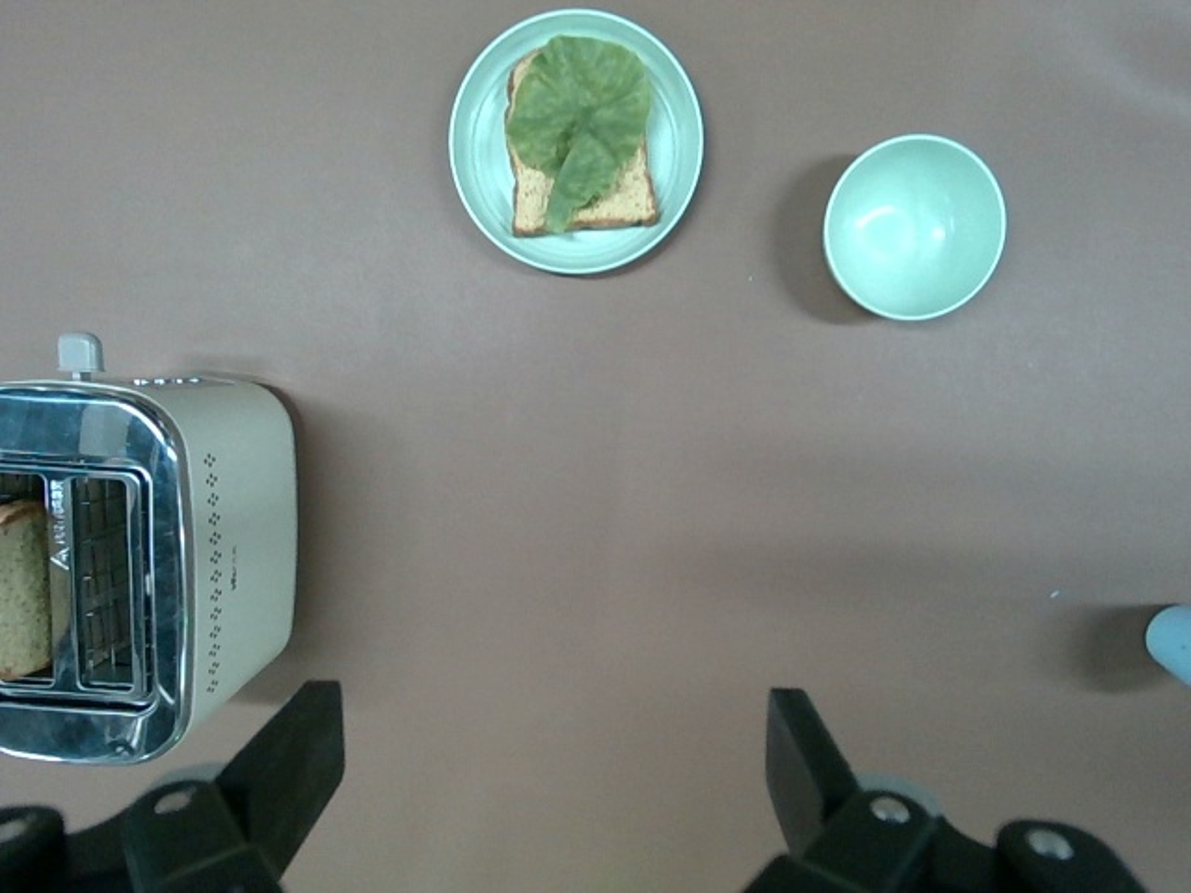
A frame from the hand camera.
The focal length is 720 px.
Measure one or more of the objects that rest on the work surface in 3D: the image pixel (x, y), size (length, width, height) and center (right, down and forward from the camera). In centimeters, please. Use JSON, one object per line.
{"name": "mint green plate", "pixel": [479, 162], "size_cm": [19.6, 19.6, 2.0], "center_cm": [-1.5, -23.9, 57.6]}
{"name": "light blue cup", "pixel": [916, 226], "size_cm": [13.2, 12.7, 5.0], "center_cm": [24.4, -16.8, 56.2]}

